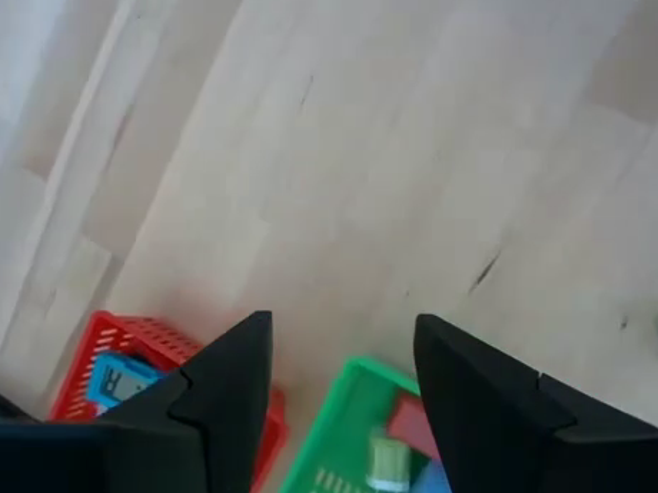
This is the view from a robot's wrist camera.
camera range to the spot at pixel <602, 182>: 29.9 centimetres
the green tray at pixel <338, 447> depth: 32.9 centimetres
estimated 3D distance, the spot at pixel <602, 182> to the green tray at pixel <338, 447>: 24.8 centimetres
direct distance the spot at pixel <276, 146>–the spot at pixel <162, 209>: 10.2 centimetres
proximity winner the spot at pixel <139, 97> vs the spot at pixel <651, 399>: the spot at pixel <651, 399>
